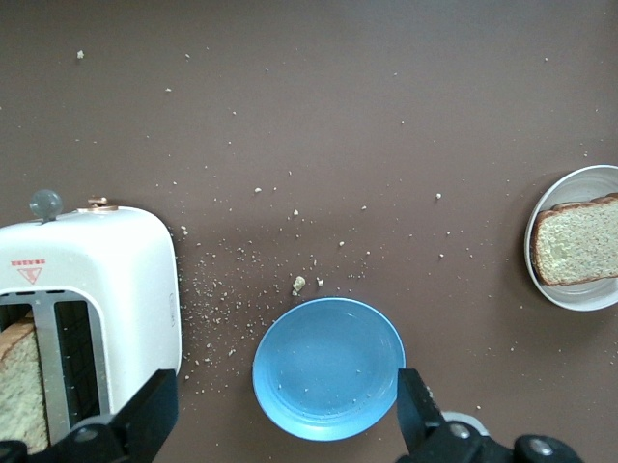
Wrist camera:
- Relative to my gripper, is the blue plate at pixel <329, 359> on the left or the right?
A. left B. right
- B
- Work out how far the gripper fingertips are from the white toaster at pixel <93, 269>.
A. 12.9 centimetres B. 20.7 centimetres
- B
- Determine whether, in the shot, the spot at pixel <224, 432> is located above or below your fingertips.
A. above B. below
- B
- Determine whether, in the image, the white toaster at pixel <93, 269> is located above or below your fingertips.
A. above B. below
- A
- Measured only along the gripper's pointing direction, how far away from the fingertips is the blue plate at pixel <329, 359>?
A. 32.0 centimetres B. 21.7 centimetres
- A
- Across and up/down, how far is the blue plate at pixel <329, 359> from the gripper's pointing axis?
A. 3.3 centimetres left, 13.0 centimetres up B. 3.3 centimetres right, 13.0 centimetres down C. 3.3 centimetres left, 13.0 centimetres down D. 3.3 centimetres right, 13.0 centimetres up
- B
